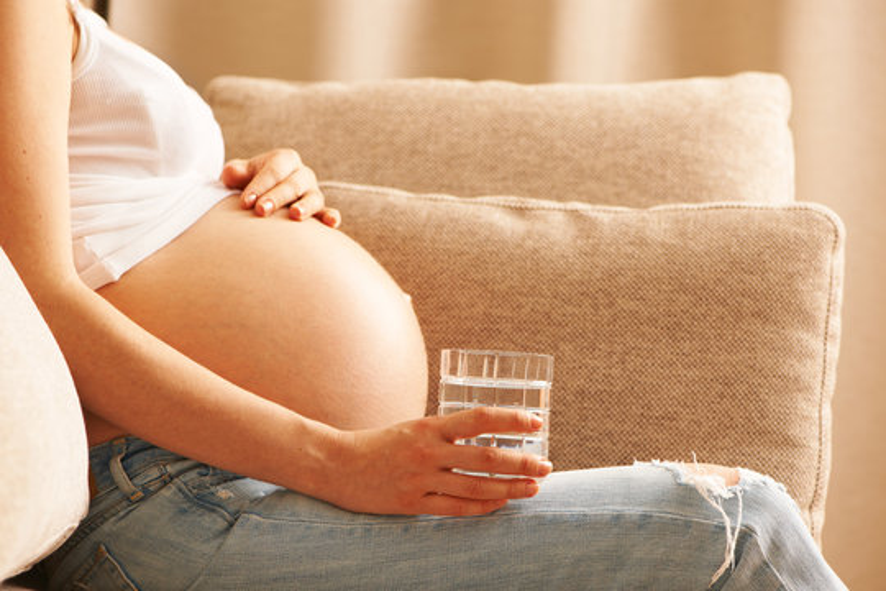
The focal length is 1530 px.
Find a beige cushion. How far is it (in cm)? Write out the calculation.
Location: (527, 133)
Edges: (222, 123), (788, 148)
Size in the image = √((788 - 222)² + (148 - 123)²) = 567 px
True size ≈ 55.3 cm
Distance = focal length × true size / size in the image = 1530 × 55.3 / 567 = 149.2 cm
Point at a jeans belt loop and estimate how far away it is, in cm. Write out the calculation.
Location: (122, 473)
Edges: (114, 440), (132, 501)
Size in the image = √((132 - 114)² + (501 - 440)²) = 64 px
True size ≈ 4.3 cm
Distance = focal length × true size / size in the image = 1530 × 4.3 / 64 = 102.8 cm
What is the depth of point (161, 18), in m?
1.939
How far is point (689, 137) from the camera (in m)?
1.456
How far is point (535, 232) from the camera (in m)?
1.345
